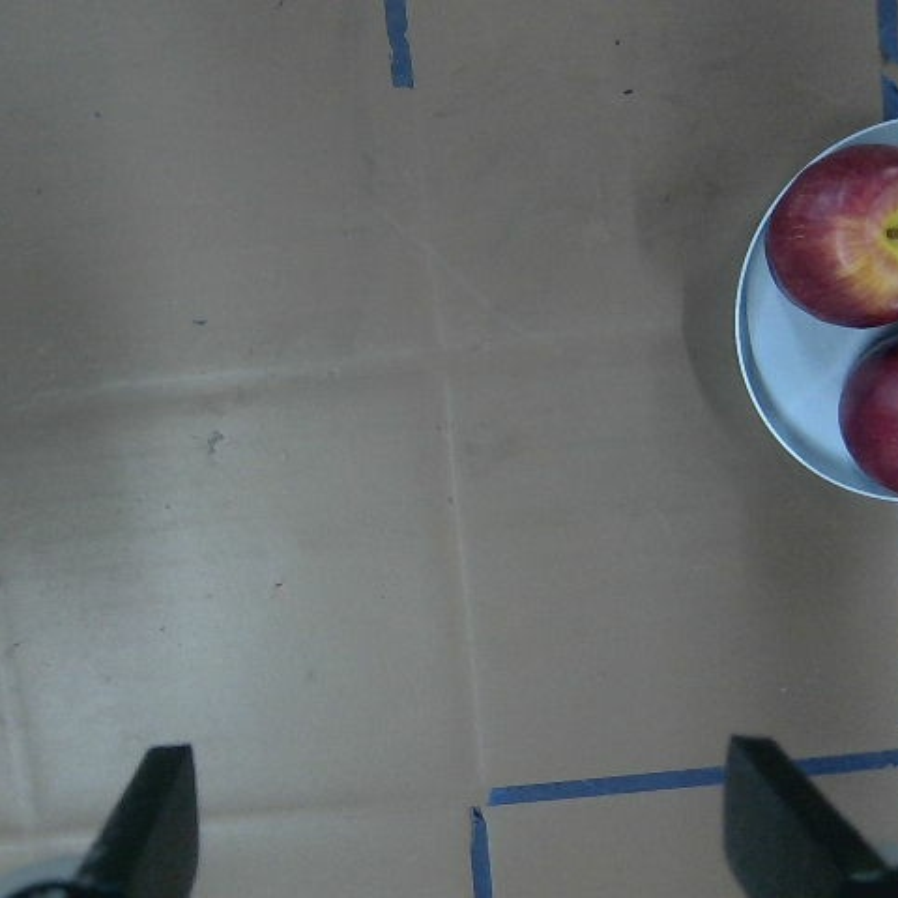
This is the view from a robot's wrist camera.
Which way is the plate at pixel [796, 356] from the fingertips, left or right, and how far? 7.4 inches right
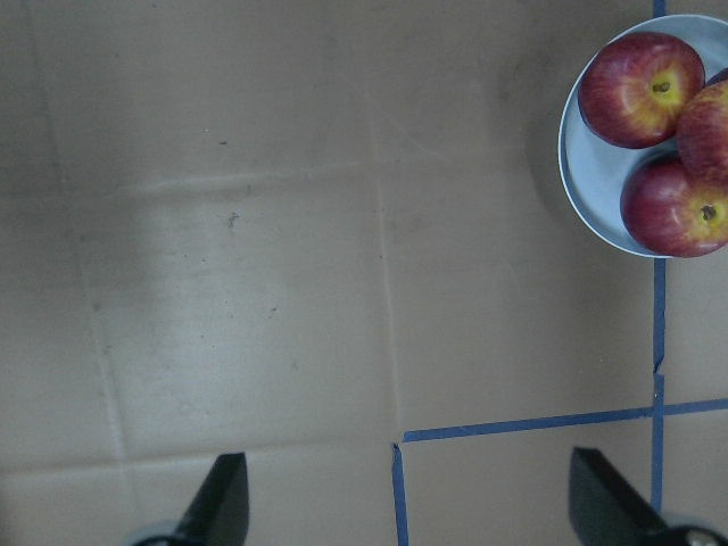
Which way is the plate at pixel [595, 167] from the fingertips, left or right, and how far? 6.7 inches right
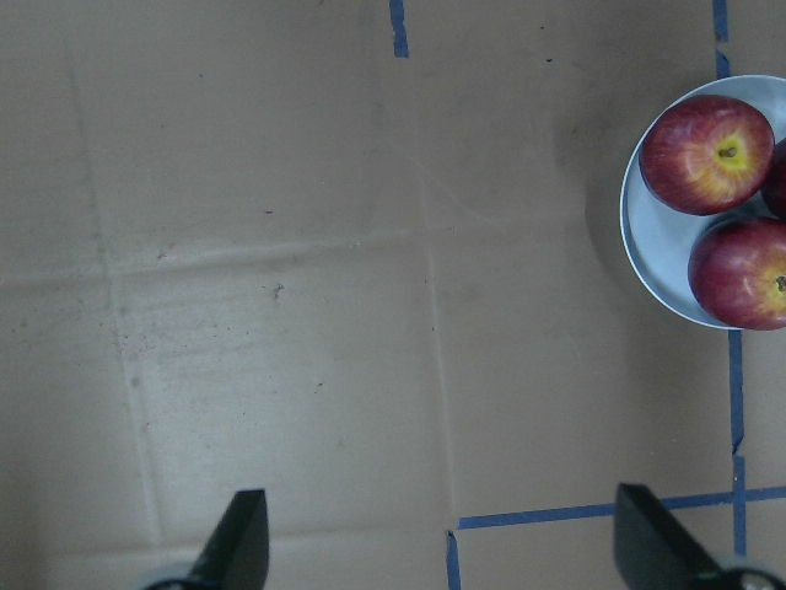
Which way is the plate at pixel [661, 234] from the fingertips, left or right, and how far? 7.4 inches right
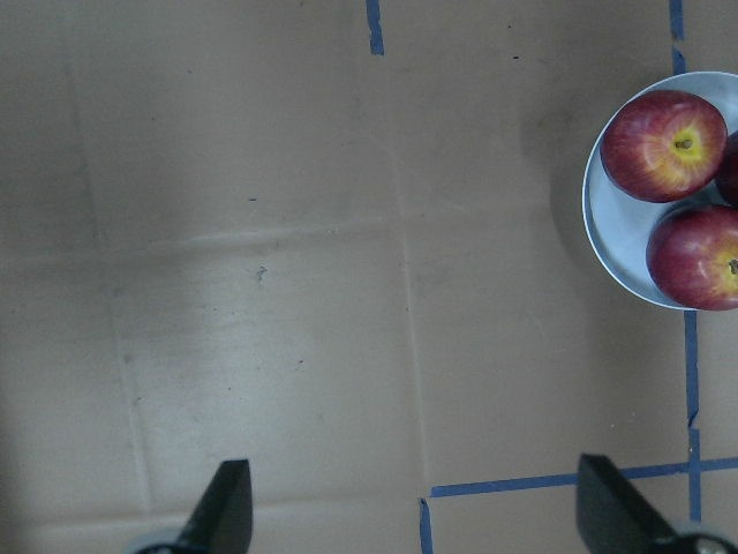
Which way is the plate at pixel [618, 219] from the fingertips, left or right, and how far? 7.3 inches right
